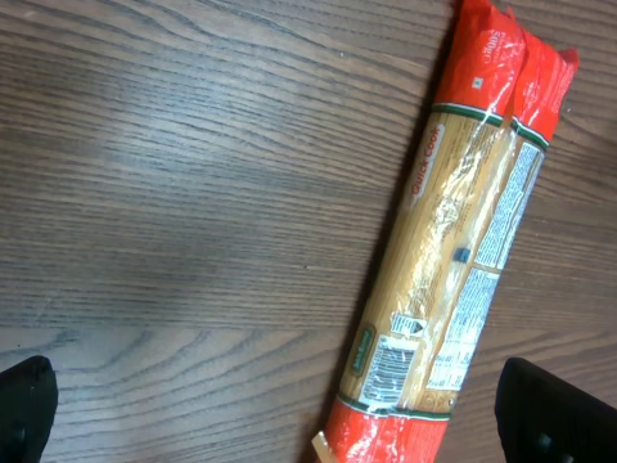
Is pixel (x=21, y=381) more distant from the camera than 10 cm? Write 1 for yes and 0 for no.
0
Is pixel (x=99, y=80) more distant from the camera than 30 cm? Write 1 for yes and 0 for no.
0
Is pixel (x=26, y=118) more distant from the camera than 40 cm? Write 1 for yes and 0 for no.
0
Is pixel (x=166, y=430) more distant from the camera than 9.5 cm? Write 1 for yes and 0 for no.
1
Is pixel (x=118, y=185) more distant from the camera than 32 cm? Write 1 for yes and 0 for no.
0
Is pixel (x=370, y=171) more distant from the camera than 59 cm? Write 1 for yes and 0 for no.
0
